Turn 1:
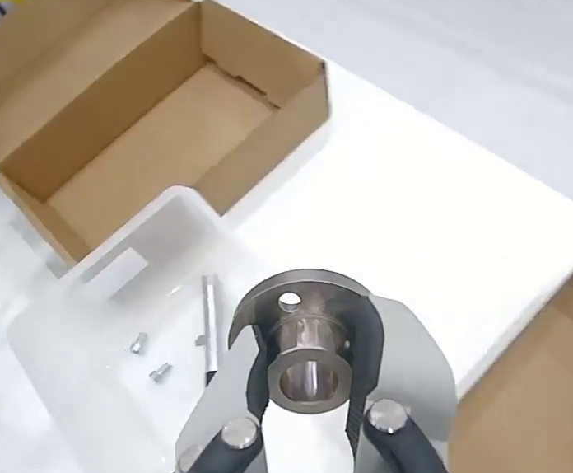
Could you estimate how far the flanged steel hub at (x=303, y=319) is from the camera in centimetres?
12.4 centimeters
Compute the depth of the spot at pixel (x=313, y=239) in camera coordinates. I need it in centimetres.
42.3 centimeters
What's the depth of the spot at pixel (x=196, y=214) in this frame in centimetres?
42.9 centimeters
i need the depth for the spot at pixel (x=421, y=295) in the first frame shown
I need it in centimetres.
37.0 centimeters
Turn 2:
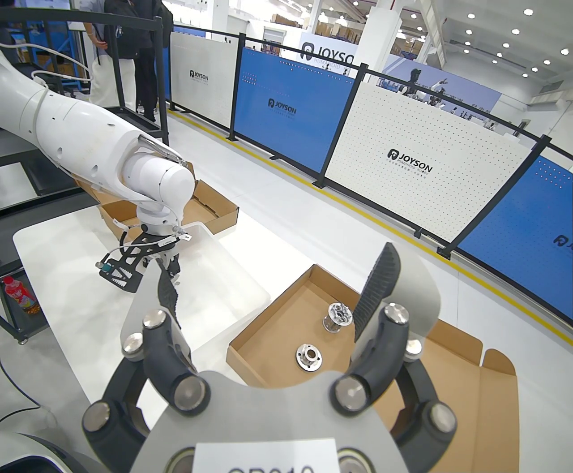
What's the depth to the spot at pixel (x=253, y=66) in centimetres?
218.6 centimeters
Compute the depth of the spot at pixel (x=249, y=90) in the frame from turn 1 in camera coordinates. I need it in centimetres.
53.5 centimeters
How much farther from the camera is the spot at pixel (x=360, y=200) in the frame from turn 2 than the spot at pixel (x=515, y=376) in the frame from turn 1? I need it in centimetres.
176.3 centimeters
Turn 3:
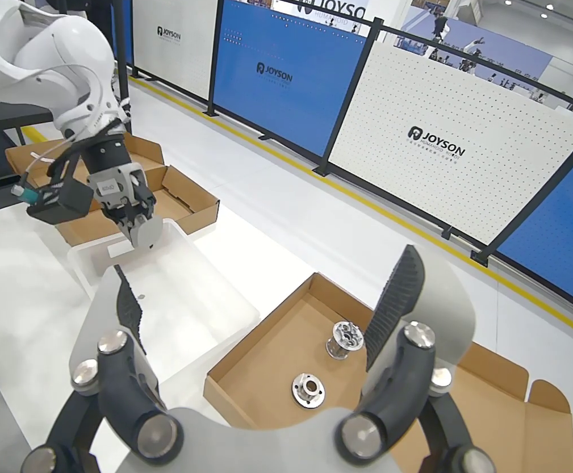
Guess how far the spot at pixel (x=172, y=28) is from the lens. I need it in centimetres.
254.8 centimeters
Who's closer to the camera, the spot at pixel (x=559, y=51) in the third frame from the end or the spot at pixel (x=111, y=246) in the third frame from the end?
the spot at pixel (x=111, y=246) in the third frame from the end
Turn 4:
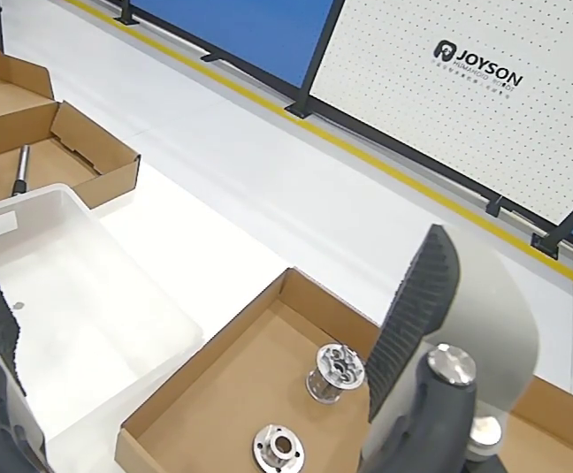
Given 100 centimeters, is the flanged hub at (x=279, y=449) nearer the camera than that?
yep
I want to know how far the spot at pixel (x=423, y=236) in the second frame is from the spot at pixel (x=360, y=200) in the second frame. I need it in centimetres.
67.0 centimeters
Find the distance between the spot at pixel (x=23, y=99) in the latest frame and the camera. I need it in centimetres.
70.7 centimeters
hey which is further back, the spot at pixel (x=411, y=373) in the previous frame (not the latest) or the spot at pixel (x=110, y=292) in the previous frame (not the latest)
the spot at pixel (x=110, y=292) in the previous frame (not the latest)
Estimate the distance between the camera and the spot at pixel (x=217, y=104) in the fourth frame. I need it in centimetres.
217.0 centimeters
